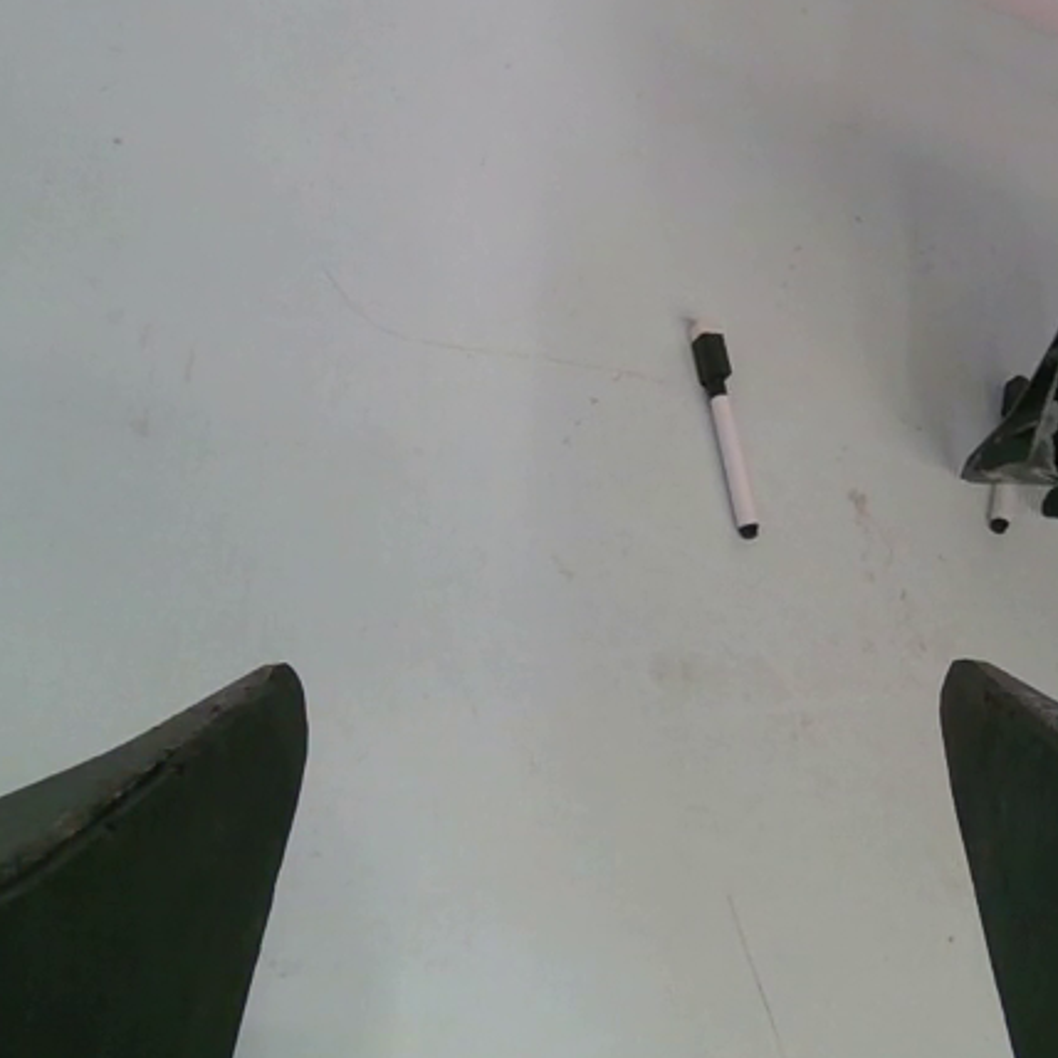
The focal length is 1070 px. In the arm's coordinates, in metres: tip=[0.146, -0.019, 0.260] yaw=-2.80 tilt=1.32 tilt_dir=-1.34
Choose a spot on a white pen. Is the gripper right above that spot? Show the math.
White pen: at (710, 359)
Spot straight below the gripper: (324, 889)
Offset right in the picture ≈ 0.151 m
Offset up in the picture ≈ 0.253 m
Picture right, in the arm's axes = (cos(yaw), sin(yaw)) = (cos(-2.80), sin(-2.80)) = (-0.942, -0.335)
Picture up, in the arm's axes = (-sin(yaw), cos(yaw)) = (0.335, -0.942)
Move = offset right × picture right + offset up × picture up = 0.151 × (-0.942, -0.335) + 0.253 × (0.335, -0.942) = (-0.057, -0.289) m
Goal = tip + move = (0.146, -0.019) + (-0.057, -0.289) = (0.089, -0.308) m
Distance to move = √((-0.057)² + (-0.289)²) = 0.295 m
Lined up (within 0.02 m)? 0.295 ≥ 0.02, so no
